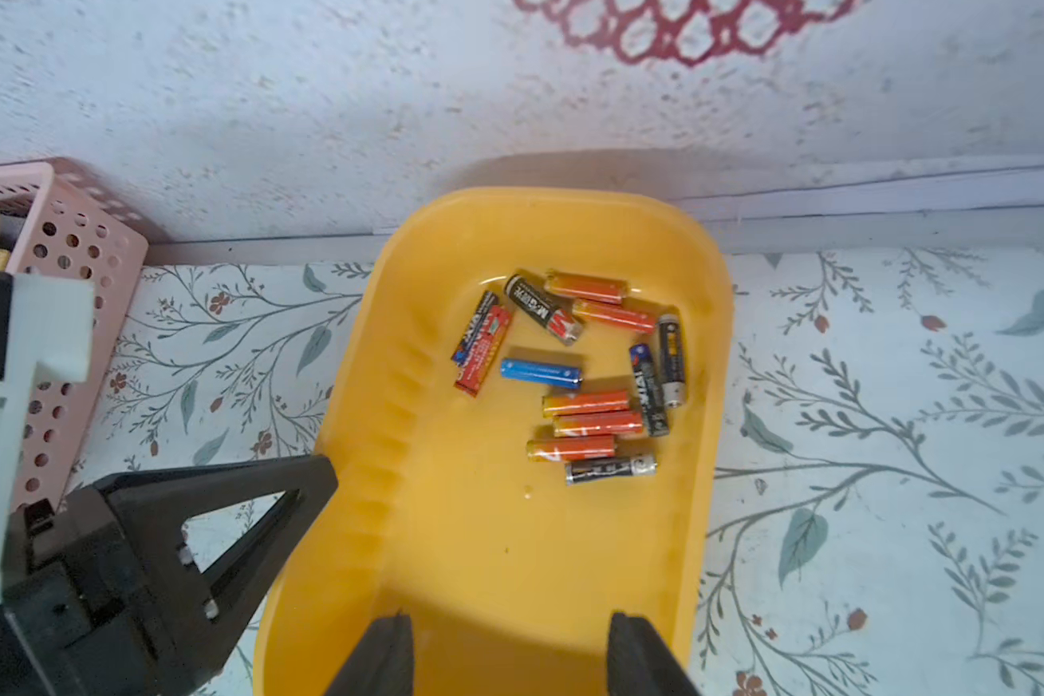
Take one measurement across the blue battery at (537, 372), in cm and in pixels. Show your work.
Real size ≈ 4.4 cm
Opposite edges: (500, 366), (582, 380)
Size in pixels = sqrt((582 - 500)^2 + (380 - 366)^2) = 83 px
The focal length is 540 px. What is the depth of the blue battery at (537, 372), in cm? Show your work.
Distance from the camera = focal length * real size / size in pixels = 540 * 4.4 / 83 = 28.6 cm
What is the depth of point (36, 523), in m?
0.169
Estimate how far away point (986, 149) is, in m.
0.249
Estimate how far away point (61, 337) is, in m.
0.168
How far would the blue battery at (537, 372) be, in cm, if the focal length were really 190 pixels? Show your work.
Distance from the camera = focal length * real size / size in pixels = 190 * 4.4 / 83 = 10.1 cm
